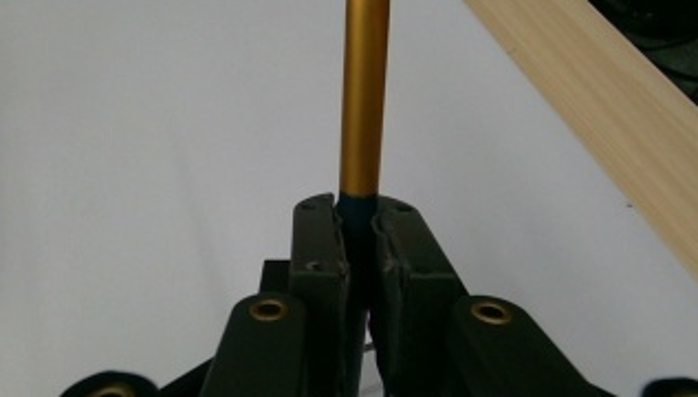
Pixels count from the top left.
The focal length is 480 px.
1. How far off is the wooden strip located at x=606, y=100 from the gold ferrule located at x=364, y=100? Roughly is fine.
About 30 cm
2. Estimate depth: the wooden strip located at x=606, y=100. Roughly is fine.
About 33 cm
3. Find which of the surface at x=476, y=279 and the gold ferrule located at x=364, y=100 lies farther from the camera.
The surface at x=476, y=279
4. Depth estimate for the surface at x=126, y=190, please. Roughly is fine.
About 26 cm
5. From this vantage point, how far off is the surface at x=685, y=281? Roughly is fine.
About 25 cm
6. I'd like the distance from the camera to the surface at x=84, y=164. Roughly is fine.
About 27 cm
